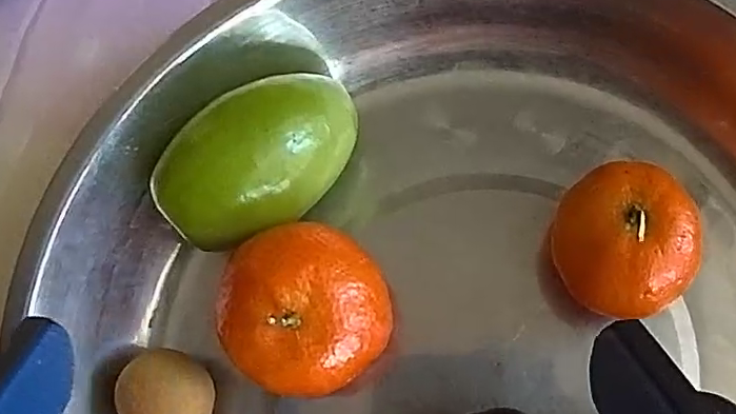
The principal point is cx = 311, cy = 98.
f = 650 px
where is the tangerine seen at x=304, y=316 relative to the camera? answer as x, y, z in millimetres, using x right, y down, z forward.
(-4, 38, 134)
